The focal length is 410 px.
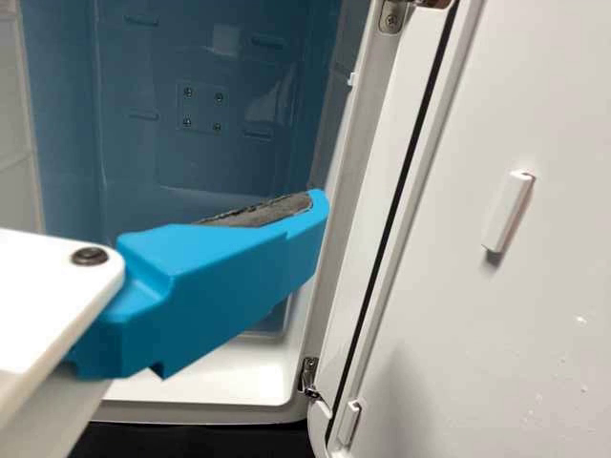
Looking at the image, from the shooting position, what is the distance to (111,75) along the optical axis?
1.307 feet

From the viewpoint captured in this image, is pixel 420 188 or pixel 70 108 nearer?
pixel 420 188

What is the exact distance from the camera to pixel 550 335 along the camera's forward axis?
0.160 m

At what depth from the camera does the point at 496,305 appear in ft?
0.586

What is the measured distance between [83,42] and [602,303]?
16.49 inches

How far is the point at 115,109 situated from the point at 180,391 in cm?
27.4

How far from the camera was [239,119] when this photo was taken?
43.5cm

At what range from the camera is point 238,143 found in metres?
0.445

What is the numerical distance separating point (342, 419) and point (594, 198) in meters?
0.207

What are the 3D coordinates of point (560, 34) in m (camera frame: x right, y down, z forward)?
(0.091, -0.069, 0.147)

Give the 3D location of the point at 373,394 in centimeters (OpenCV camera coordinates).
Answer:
(4.5, 10.2, 25.8)

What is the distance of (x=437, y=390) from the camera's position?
0.212 meters

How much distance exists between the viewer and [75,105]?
1.217 feet

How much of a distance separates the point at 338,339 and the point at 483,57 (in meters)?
0.188

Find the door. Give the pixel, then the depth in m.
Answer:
(496, 287), 0.178 m

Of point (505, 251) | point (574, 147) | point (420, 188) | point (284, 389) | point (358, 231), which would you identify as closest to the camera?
point (574, 147)

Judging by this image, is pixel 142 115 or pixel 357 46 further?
pixel 142 115

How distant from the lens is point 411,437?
0.231 metres
